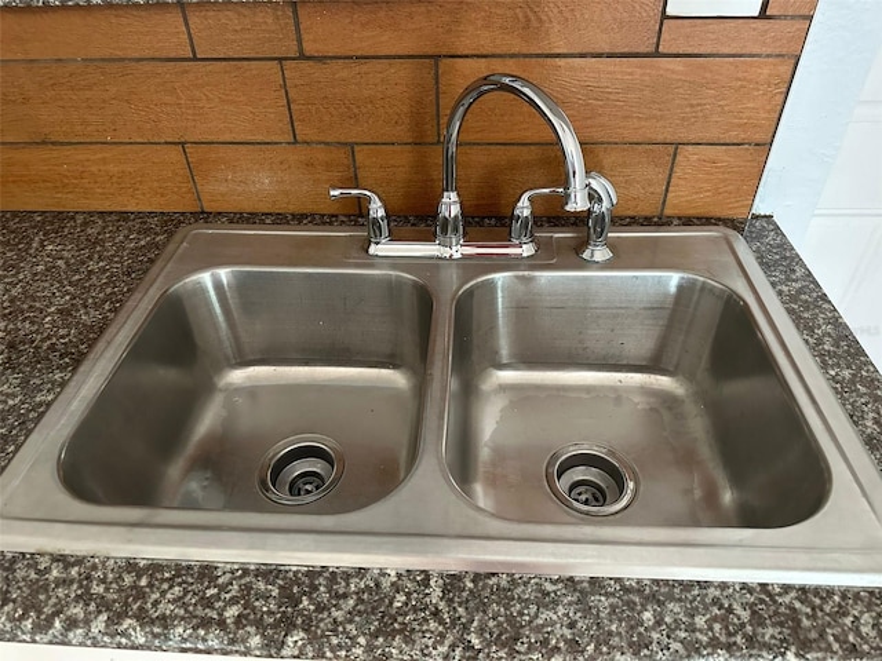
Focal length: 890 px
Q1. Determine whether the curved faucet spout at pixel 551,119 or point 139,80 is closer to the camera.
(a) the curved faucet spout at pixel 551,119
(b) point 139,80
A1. (a) the curved faucet spout at pixel 551,119

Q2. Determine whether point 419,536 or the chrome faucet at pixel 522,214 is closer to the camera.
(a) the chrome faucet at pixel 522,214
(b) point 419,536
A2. (b) point 419,536

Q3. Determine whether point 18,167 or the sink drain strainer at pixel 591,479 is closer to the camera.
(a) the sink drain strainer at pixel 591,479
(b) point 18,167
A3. (a) the sink drain strainer at pixel 591,479

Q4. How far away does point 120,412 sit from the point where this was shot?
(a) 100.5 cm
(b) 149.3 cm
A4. (a) 100.5 cm

